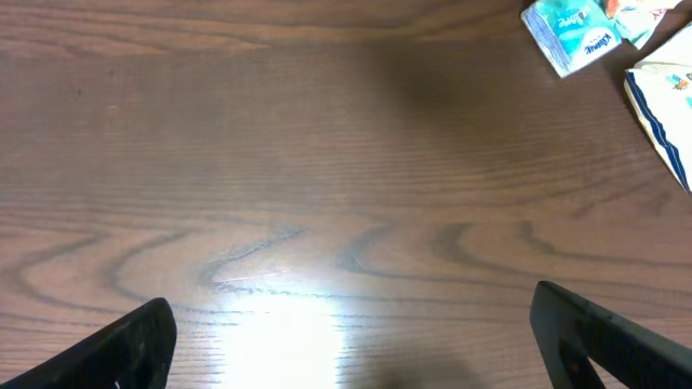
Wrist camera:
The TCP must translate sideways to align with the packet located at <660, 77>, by 0.262 m right.
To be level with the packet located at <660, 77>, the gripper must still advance 0.233 m.
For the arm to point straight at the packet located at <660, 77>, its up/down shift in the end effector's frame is 0.039 m up.
